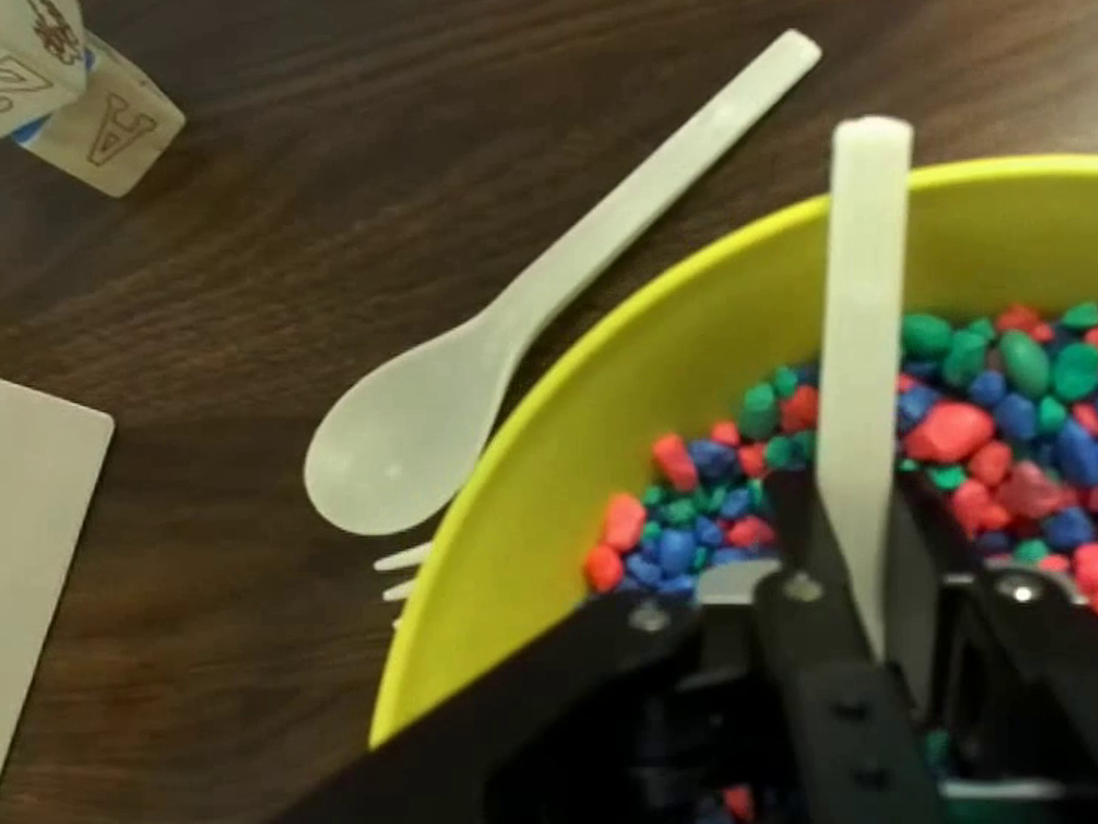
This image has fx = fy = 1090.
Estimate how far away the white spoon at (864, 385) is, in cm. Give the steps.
Actual size: about 1.1 cm
Edge pixels: (818, 383), (896, 388)
Size in pixels = sqrt((896 - 818)^2 + (388 - 383)^2) = 78 px
Depth = focal length * actual size / size in pixels = 1090 * 1.1 / 78 = 15.4 cm
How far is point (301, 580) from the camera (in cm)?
24.5
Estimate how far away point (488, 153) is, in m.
0.26
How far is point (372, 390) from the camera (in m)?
0.24
